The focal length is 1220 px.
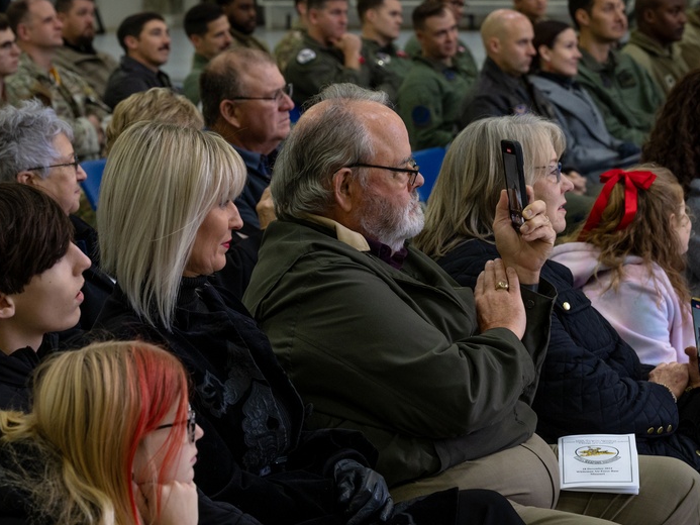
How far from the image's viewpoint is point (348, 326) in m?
2.21

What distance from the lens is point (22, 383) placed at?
73.1 inches

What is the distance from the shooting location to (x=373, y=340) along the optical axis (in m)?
2.20

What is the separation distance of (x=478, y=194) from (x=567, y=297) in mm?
314

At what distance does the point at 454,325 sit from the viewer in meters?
2.42

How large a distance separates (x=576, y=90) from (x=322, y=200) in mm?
3539

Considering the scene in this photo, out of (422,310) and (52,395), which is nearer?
(52,395)

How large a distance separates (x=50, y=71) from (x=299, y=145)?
4097mm

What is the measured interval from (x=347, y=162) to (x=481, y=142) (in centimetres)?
48

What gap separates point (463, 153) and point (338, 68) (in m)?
4.28

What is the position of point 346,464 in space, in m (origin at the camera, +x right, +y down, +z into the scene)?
(-0.01, 0.34, 2.07)

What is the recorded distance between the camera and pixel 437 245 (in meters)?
2.87

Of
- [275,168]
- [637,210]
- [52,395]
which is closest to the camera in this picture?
[52,395]

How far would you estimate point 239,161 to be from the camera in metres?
2.20

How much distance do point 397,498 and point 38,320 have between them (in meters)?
0.72

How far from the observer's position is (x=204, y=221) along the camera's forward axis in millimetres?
2123

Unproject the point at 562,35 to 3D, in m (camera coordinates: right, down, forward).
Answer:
(0.99, -1.06, 5.68)

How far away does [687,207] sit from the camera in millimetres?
3480

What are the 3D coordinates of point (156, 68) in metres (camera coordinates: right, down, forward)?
(-1.09, -1.10, 6.87)

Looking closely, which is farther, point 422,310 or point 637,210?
point 637,210

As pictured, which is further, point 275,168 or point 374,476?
point 275,168

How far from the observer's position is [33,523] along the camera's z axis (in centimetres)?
143

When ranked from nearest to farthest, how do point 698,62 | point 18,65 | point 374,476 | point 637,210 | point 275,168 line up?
point 374,476, point 275,168, point 637,210, point 18,65, point 698,62
